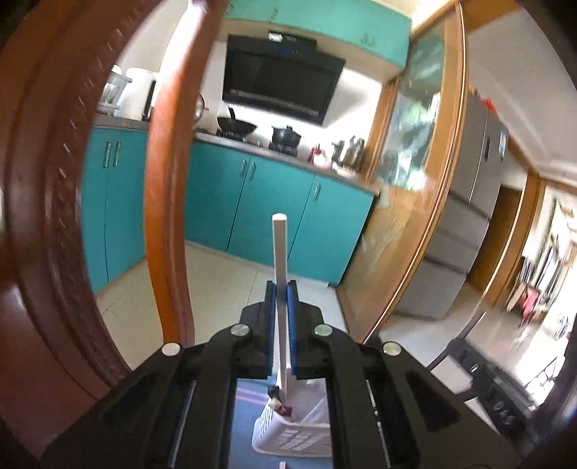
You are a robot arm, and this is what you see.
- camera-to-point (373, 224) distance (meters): 1.31
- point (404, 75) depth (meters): 1.14
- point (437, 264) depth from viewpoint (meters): 1.25
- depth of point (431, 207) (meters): 0.75
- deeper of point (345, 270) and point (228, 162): point (345, 270)
